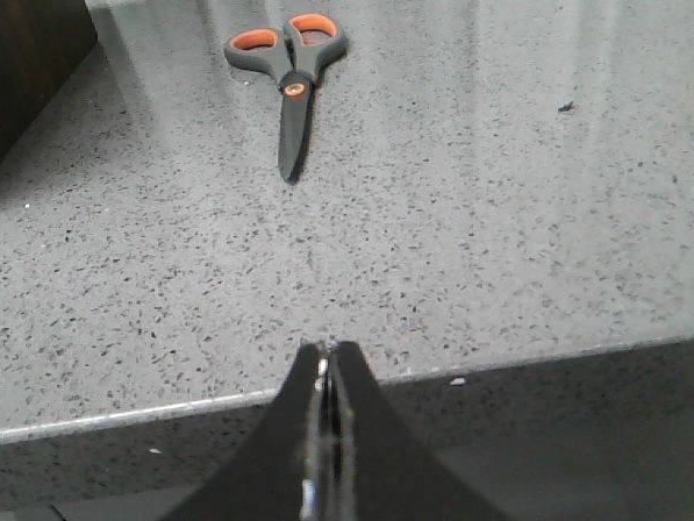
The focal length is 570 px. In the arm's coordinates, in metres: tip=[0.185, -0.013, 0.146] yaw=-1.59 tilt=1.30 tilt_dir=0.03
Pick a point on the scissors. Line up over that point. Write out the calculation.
Scissors: at (290, 66)
Going straight down, the gripper lands at: (359, 490)
Offset right in the picture ≈ -0.022 m
Offset up in the picture ≈ 0.258 m
Picture right, in the arm's axes = (cos(yaw), sin(yaw)) = (cos(-1.59), sin(-1.59)) = (-0.019, -1.000)
Picture up, in the arm's axes = (-sin(yaw), cos(yaw)) = (1.000, -0.019)
Move = offset right × picture right + offset up × picture up = -0.022 × (-0.019, -1.000) + 0.258 × (1.000, -0.019) = (0.258, 0.017) m
Goal = tip + move = (0.185, -0.013) + (0.258, 0.017) = (0.443, 0.004) m
Distance to move = √(0.258² + 0.017²) = 0.259 m
Already lined up (within 0.02 m)? 0.259 ≥ 0.02, so no
